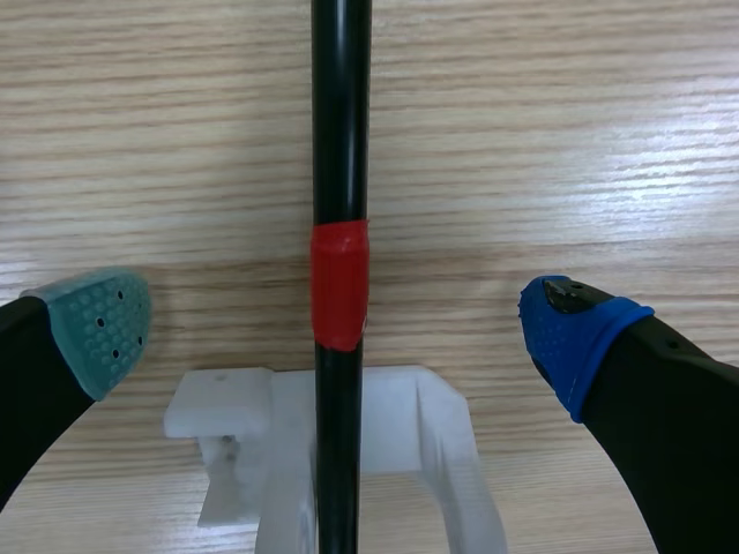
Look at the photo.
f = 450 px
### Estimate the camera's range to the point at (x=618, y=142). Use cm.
12.3 cm

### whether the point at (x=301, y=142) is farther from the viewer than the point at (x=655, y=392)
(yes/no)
Yes

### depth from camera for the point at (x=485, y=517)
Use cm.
11.1 cm

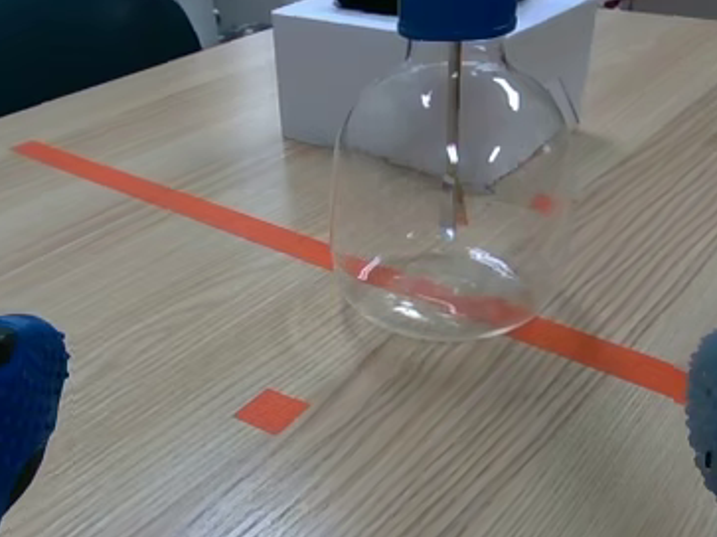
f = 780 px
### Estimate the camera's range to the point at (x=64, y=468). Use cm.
24.5 cm

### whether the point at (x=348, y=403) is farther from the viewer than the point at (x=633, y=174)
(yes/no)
No

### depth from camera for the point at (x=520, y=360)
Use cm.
29.7 cm

